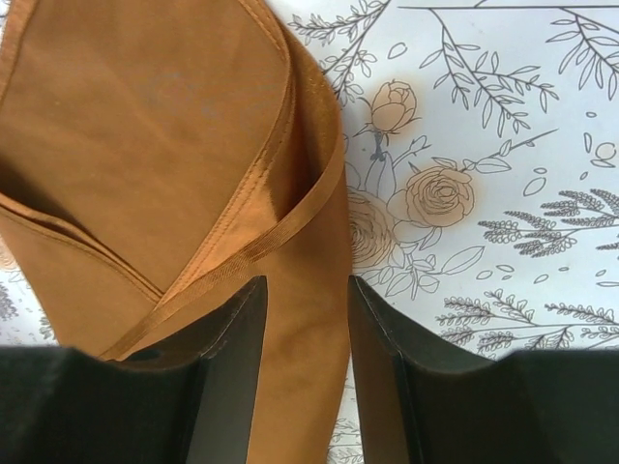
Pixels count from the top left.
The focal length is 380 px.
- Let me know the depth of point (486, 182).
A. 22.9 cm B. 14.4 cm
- B
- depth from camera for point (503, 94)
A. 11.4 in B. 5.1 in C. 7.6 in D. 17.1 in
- B
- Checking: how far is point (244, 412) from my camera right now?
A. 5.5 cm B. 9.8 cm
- B
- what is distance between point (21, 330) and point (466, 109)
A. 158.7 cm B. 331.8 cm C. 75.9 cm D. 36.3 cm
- D
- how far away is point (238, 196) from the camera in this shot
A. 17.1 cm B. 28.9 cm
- A
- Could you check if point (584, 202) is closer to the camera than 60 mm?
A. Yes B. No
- B
